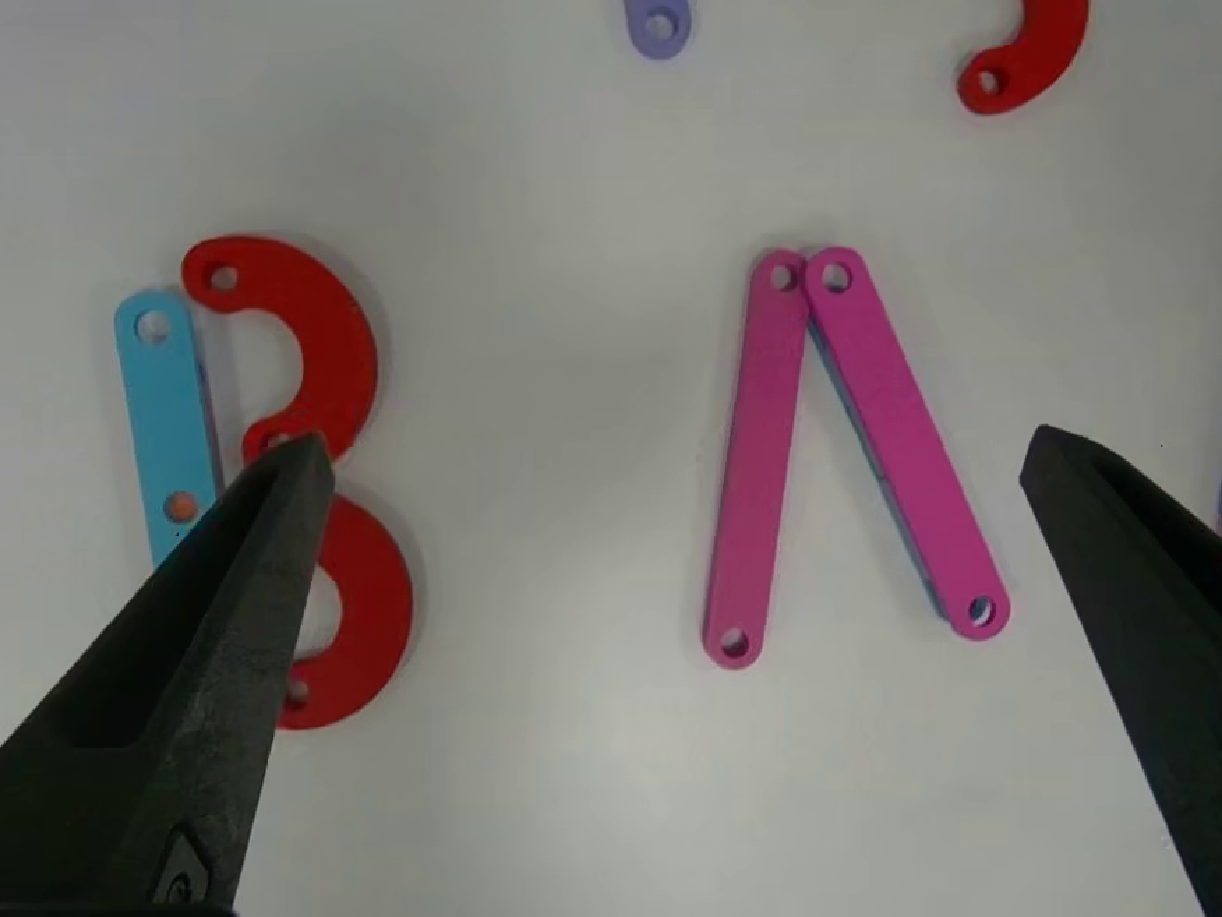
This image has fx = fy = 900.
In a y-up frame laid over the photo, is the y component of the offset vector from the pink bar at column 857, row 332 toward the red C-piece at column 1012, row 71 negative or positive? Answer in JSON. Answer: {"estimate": "positive"}
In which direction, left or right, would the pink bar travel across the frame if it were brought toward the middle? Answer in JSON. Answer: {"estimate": "left"}
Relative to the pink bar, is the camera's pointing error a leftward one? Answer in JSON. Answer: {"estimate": "yes"}
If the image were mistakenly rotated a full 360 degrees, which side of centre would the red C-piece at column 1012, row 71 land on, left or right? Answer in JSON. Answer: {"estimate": "right"}
